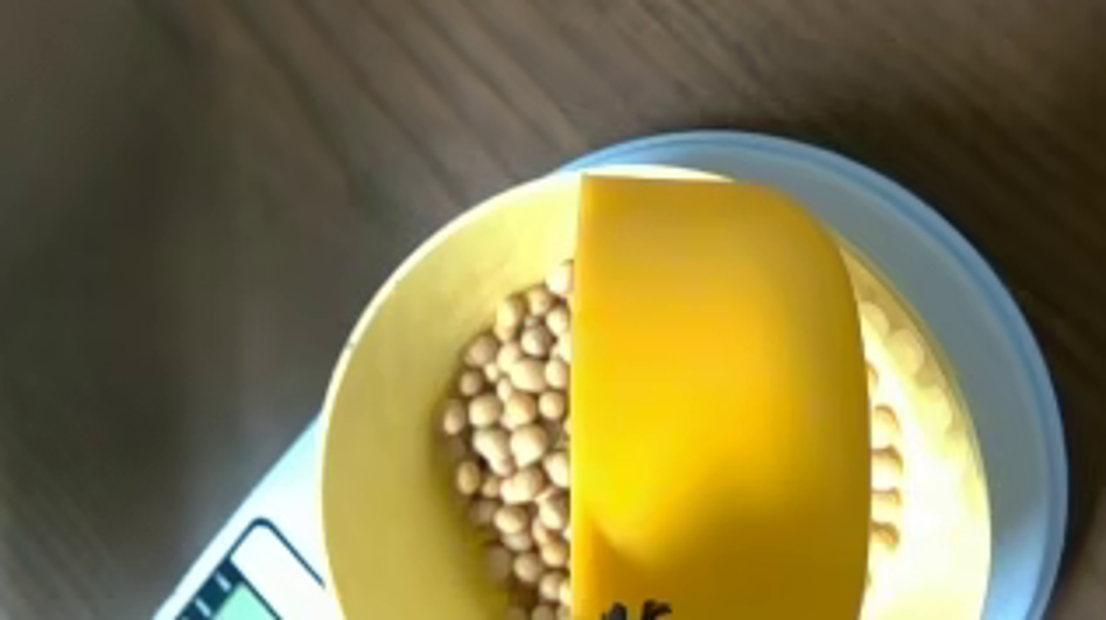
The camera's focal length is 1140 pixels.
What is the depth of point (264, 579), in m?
0.29
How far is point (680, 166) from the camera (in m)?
0.24
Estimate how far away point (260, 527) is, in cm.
28.6
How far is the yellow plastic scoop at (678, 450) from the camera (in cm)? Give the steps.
Real size ≈ 3.1 cm
Opposite edges: (575, 450), (866, 450)
Size in the image = 866 − 575 = 291 px
Distance = focal length × real size ÷ size in the image = 1140 × 3.1 ÷ 291 = 12.1 cm
